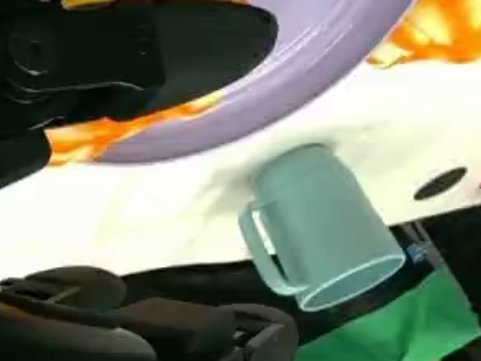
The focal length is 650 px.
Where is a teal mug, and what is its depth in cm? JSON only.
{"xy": [334, 245], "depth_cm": 41.4}
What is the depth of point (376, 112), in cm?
43.5
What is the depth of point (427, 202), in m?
0.653
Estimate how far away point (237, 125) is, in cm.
34.1
